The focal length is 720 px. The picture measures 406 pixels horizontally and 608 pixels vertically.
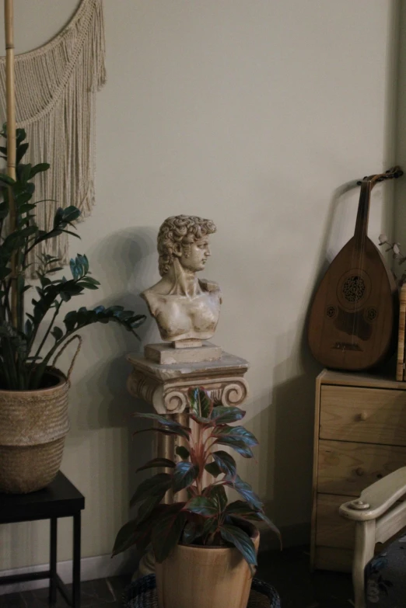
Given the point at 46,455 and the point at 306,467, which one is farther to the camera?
the point at 306,467

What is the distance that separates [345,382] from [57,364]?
1.05 metres

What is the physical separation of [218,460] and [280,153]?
137 cm

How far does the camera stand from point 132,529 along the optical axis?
199 centimetres

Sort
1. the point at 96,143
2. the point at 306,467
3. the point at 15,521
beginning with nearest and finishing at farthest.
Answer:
the point at 15,521, the point at 96,143, the point at 306,467

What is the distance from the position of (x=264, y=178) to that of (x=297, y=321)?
1.95 feet

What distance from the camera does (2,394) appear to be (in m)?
2.05

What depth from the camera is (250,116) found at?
2.74 metres

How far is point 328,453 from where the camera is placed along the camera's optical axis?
8.78 ft

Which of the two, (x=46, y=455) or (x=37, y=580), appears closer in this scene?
(x=46, y=455)

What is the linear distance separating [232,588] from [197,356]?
74 cm

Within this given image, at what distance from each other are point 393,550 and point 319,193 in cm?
150

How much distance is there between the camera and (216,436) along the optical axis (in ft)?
6.64

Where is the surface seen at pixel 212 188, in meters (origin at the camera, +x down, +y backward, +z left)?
(-0.44, -2.71, -0.04)

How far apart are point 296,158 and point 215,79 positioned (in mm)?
455

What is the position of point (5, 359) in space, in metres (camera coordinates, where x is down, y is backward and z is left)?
(0.16, -2.10, 0.58)

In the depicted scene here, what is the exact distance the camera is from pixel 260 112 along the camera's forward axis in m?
2.76

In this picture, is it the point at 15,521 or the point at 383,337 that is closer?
the point at 15,521

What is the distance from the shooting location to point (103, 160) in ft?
8.21

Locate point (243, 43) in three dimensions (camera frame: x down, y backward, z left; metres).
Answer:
(-0.98, -2.70, -0.15)

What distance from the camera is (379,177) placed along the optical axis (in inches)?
114

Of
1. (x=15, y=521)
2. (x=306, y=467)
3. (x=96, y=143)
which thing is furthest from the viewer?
(x=306, y=467)

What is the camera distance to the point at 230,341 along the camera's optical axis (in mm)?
2816
